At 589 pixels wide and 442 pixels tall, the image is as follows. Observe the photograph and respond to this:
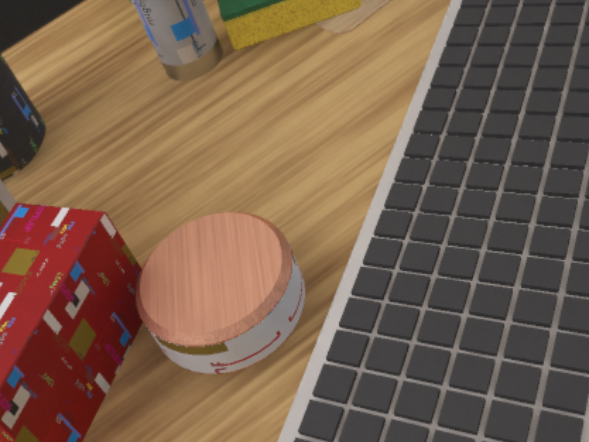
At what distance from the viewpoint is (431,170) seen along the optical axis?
0.451 metres

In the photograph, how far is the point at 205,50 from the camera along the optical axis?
57.9 cm

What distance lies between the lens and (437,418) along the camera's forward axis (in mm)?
358

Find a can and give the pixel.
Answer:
(221, 293)

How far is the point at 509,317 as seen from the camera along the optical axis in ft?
1.250

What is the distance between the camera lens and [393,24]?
1.863 feet

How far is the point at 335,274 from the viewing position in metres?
0.440

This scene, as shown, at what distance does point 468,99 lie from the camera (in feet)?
1.559

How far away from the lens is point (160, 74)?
1.988 feet

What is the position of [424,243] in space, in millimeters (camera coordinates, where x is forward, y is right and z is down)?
(420, 65, 11)
